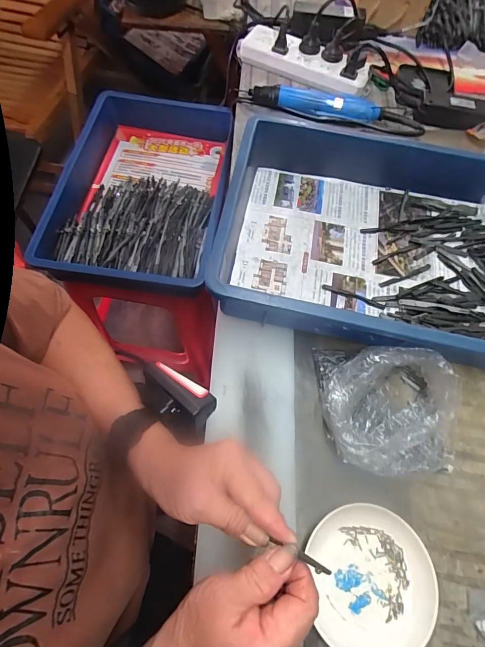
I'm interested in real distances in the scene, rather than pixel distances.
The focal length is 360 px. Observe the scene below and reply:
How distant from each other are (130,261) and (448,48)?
0.72 meters

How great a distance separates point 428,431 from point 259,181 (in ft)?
1.28

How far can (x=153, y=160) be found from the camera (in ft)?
2.47

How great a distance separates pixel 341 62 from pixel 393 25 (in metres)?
0.17

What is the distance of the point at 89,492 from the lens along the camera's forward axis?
0.924 feet

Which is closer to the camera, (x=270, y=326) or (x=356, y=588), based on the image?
(x=356, y=588)

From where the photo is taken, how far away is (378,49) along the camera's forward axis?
0.62 m

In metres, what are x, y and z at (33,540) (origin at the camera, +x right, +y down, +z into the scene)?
(-0.134, 0.139, 0.228)

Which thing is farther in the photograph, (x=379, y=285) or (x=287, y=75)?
(x=287, y=75)

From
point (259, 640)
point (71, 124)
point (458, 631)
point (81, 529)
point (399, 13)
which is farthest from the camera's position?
point (71, 124)

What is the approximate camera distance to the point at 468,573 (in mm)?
340

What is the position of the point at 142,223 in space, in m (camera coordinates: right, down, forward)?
(-0.171, -0.171, 0.608)

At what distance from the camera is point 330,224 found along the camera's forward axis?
1.615 feet

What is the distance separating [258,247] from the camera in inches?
18.44

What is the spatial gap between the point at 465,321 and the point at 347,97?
39.6 cm

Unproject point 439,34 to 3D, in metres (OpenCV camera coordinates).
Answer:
(0.370, -0.542, 0.669)

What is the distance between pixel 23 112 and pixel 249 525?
138.6cm

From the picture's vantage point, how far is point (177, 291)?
22.65 inches

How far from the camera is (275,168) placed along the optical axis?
0.53 meters

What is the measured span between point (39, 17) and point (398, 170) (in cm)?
137.0

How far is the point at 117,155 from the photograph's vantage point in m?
0.76

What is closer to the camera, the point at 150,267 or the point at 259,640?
the point at 259,640

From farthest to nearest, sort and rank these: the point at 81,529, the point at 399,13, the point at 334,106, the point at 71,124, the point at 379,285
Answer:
the point at 71,124 > the point at 399,13 > the point at 334,106 > the point at 379,285 > the point at 81,529
